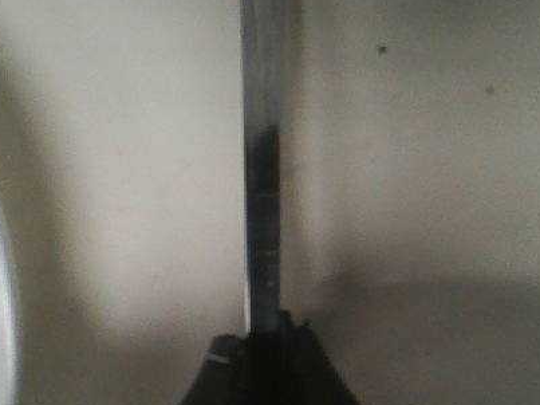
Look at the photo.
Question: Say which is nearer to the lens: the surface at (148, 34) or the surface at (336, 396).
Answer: the surface at (336, 396)

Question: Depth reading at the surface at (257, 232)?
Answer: 130 mm

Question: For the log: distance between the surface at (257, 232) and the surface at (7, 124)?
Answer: 55 mm

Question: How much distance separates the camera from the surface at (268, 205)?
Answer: 129 mm

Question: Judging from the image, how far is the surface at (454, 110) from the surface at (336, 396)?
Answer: 63 mm

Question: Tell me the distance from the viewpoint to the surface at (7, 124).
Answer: 133 mm

